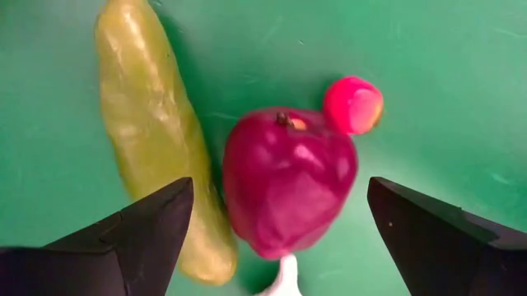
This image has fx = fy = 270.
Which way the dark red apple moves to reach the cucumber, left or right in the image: left.
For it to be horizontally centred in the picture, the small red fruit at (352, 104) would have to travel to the left.
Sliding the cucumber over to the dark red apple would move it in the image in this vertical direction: down.
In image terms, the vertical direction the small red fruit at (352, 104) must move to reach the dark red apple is down.
